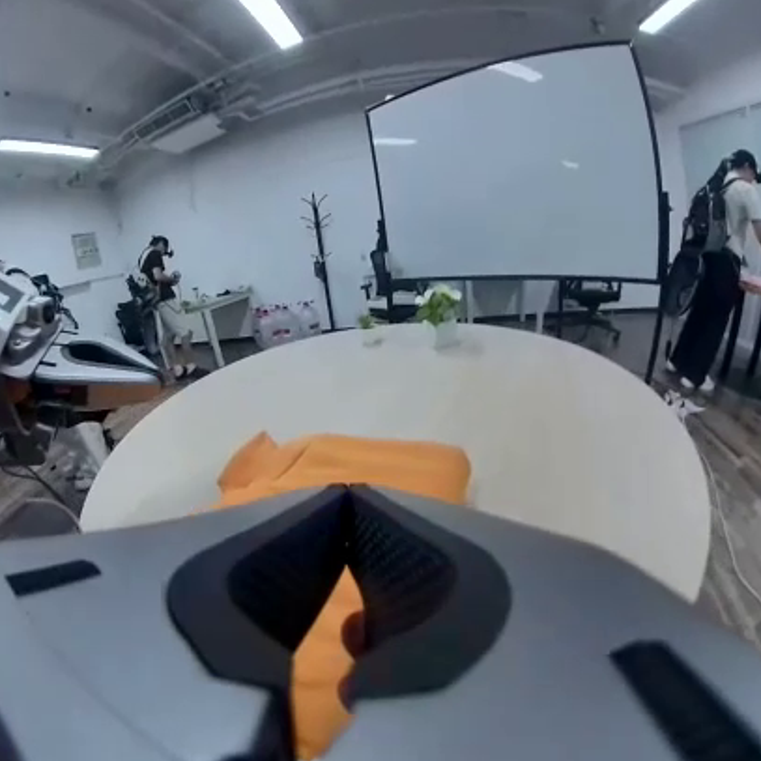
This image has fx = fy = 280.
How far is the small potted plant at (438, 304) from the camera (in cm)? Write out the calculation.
Real span ≈ 13.3 cm
Edge pixels: (433, 340), (441, 284)
Span in the image = sqrt((441 - 433)^2 + (340 - 284)^2) = 57 px
Depth = focal length * real span / span in the image = 280 * 13.3 / 57 = 65.3 cm
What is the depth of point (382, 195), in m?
1.277
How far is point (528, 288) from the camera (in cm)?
285.4
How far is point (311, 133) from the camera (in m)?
2.816
